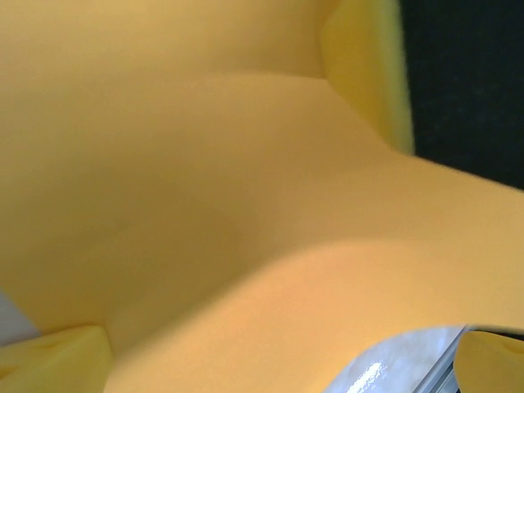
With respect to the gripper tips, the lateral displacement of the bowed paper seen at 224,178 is 0.018 m left.
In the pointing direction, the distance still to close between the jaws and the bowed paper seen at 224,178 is 0.034 m.
